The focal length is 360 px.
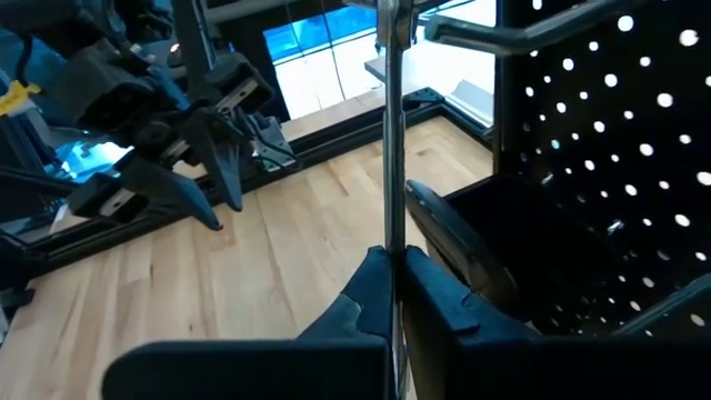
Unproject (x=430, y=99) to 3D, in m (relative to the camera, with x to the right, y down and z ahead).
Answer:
(0.130, -0.198, 0.690)

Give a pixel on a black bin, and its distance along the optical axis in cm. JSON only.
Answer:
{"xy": [533, 256], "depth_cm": 19.7}

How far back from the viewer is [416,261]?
0.092 metres

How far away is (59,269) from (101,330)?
184mm

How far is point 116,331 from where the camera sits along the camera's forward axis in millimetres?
444

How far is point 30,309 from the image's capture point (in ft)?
1.635

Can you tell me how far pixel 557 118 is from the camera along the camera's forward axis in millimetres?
208

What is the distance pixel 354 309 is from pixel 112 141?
291 millimetres

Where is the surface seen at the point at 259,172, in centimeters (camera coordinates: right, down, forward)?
(-17.3, -5.0, 60.6)

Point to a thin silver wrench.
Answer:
(391,132)

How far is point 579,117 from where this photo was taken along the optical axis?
0.643 feet

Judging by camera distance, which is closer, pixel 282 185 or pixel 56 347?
pixel 56 347

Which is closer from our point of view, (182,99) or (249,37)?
(182,99)

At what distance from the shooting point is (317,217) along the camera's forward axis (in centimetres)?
52.9

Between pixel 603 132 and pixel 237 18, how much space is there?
0.803 m

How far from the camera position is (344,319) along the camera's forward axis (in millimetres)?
64

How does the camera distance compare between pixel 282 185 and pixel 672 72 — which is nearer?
pixel 672 72

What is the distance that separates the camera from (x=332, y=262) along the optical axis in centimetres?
46.1

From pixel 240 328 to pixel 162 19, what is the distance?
33.3cm
